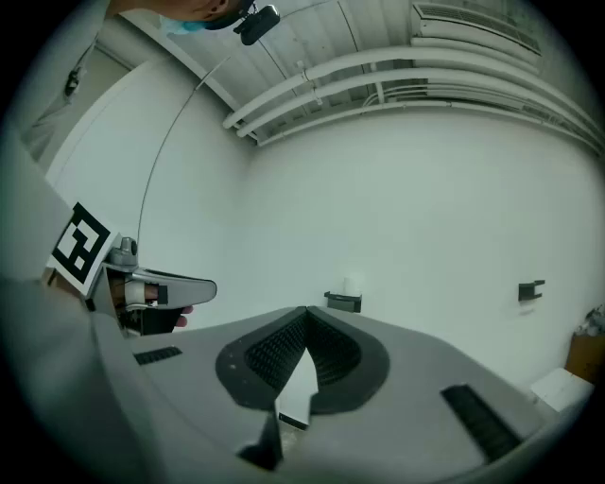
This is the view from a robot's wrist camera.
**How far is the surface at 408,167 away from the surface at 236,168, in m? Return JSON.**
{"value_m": 1.537}

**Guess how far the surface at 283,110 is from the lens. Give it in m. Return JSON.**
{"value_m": 0.998}

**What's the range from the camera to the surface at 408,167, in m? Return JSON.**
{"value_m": 0.712}

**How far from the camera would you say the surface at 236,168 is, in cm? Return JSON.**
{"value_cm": 135.2}

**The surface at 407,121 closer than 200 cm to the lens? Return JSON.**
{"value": true}

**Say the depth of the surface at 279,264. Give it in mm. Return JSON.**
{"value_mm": 951}

